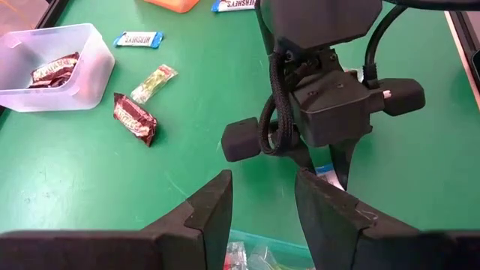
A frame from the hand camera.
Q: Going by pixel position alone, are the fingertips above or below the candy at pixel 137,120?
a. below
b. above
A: a. below
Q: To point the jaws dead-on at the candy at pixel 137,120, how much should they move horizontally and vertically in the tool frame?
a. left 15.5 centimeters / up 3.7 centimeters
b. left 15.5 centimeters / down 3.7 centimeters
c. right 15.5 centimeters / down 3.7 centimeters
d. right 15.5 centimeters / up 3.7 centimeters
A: b. left 15.5 centimeters / down 3.7 centimeters
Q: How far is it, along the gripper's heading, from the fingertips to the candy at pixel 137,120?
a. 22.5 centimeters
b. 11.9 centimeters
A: a. 22.5 centimeters
